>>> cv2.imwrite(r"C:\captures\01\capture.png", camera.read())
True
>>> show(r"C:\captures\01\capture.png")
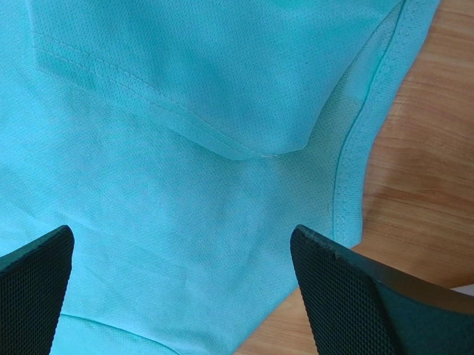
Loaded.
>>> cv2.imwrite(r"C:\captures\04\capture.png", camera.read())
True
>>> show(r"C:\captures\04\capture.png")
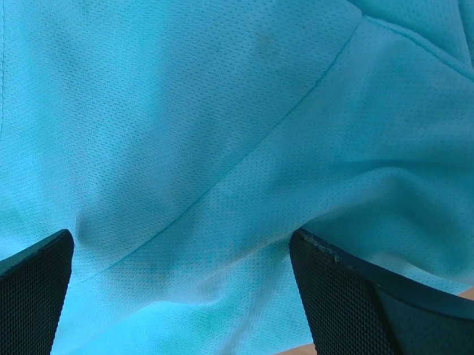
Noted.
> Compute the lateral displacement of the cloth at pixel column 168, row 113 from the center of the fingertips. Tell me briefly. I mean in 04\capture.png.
About 0.6 centimetres left, I think.
